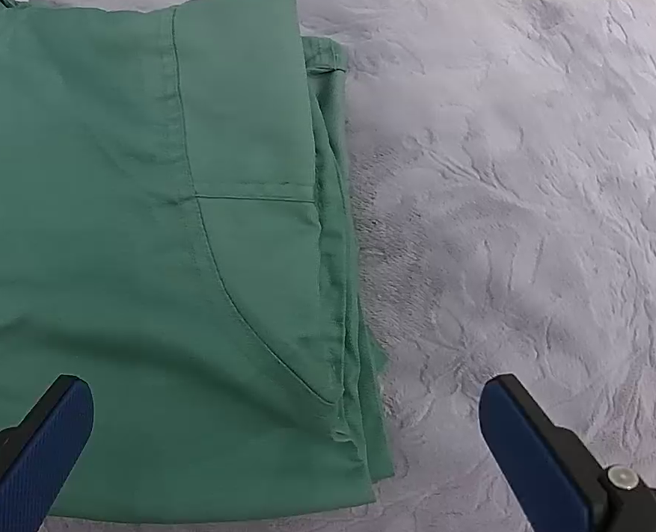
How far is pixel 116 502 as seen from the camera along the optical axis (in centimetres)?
18.4

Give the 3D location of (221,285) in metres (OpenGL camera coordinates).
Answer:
(-0.047, -0.009, -0.200)

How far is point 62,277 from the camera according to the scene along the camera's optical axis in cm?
19.4

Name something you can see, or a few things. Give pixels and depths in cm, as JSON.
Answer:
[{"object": "green garment", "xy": [146, 248], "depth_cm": 20.0}, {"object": "bed", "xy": [558, 112], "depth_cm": 24.1}]

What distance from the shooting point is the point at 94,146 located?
20.4cm

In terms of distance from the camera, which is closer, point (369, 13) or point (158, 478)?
point (158, 478)

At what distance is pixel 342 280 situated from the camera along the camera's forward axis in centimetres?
21.6

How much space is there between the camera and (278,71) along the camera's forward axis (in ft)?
0.671

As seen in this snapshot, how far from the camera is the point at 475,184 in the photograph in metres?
0.235

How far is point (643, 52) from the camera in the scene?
0.796 feet

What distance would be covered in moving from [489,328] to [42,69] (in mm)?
284

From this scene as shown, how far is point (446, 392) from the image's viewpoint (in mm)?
224

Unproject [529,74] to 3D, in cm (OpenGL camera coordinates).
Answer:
(12.7, 11.6, -24.7)

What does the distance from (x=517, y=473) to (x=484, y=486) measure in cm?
14.6

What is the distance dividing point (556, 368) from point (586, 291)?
0.044 meters

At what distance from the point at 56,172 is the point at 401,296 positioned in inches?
7.40
